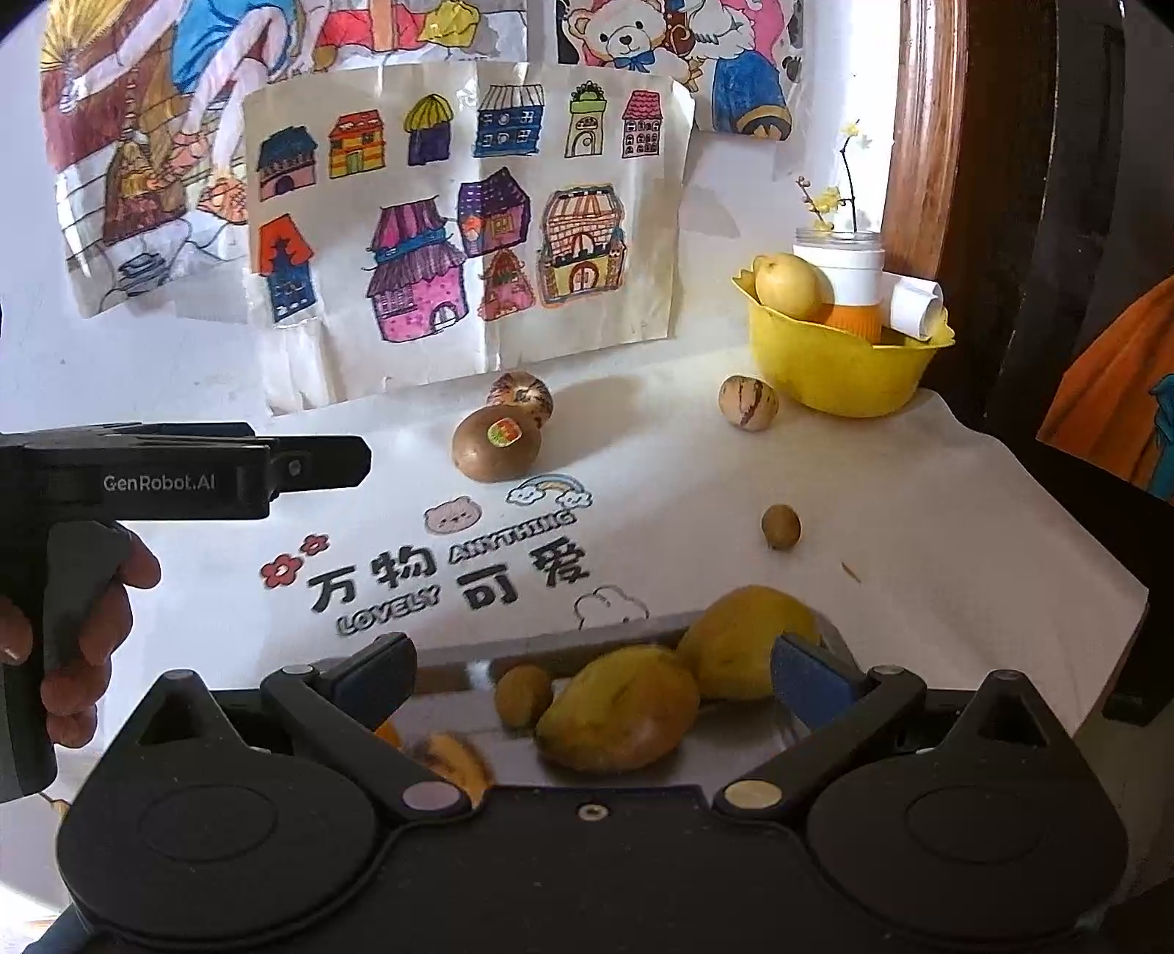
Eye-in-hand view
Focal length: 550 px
Would the small brown fruit at [495, 442] make it through a 130 mm-wide passage? (yes/no)

yes

What's the minimum gripper opening that fits around the striped tan fruit at [748, 402]? Tell me briefly.

Best guess: 50 mm.

How much distance separates the camera from the striped tan fruit at [748, 402]? Tell me briefly.

Somewhere near 423 mm.

